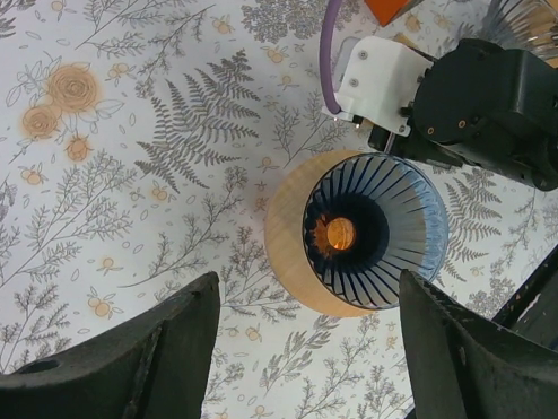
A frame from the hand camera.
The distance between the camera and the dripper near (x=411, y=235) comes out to 293 mm.
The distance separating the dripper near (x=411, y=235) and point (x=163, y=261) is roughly 241 mm.
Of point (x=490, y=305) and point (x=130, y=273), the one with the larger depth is point (x=490, y=305).
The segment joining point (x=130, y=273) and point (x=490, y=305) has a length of 390 mm.
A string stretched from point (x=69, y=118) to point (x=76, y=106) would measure 12 mm.
